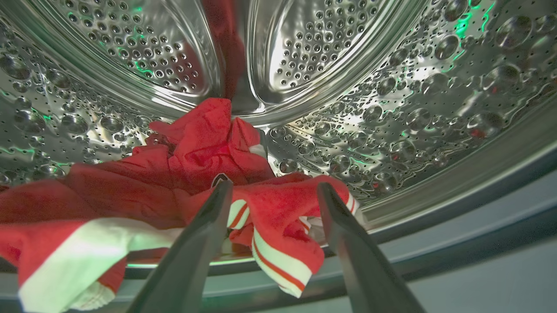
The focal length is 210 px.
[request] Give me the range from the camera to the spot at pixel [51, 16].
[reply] About 22.6 cm
